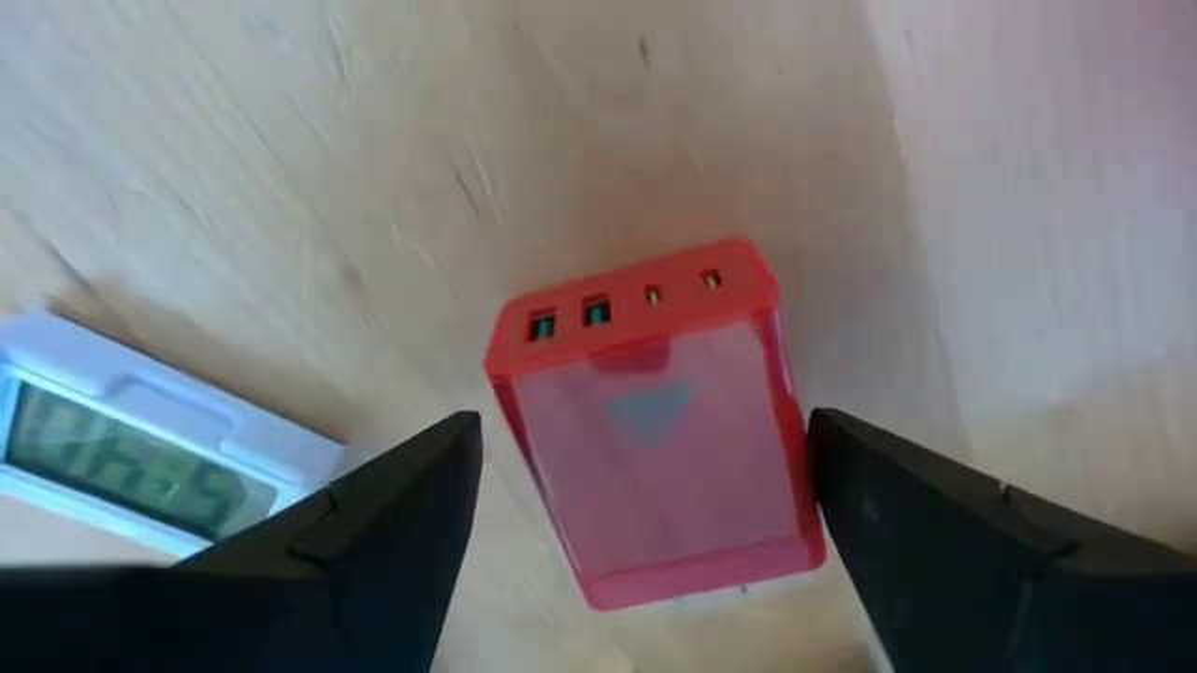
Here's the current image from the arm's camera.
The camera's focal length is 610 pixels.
Which is horizontally closer to the image's left edge, the dark digit display or the red block located at column 646, row 389?
the dark digit display
If this photo were printed on thin paper and viewed from the front, which side would the dark digit display be on, left or right?
left
